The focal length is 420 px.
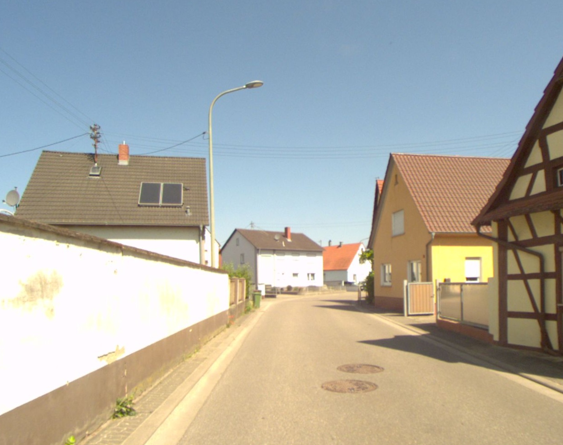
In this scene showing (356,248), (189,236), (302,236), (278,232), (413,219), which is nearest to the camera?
(413,219)

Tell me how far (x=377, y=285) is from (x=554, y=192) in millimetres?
16678

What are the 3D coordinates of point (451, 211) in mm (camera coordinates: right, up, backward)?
(7853, 438, -19211)

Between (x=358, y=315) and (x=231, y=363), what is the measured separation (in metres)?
14.4

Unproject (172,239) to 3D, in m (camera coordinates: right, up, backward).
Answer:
(-5.65, -0.95, -22.02)

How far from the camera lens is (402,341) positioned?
11.8m

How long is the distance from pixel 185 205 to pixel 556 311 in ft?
61.8

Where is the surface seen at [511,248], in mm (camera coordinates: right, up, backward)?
(5039, -587, -8976)

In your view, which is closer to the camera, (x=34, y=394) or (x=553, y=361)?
(x=34, y=394)

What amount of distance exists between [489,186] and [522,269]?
45.3 feet

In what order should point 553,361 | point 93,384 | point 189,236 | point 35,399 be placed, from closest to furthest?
point 35,399, point 93,384, point 553,361, point 189,236

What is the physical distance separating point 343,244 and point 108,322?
7516 cm

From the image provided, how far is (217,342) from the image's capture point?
1104 cm

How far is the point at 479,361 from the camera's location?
8.54 meters

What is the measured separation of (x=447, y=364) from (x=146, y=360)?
20.2 feet

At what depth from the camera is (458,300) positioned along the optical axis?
11740 millimetres

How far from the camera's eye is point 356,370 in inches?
298

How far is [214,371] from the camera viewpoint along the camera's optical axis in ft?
24.7

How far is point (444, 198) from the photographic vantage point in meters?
20.0

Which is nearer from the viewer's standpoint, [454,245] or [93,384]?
[93,384]

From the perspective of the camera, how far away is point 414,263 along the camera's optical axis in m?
19.7

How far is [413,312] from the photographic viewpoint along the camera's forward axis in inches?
682

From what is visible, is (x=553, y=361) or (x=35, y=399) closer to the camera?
(x=35, y=399)
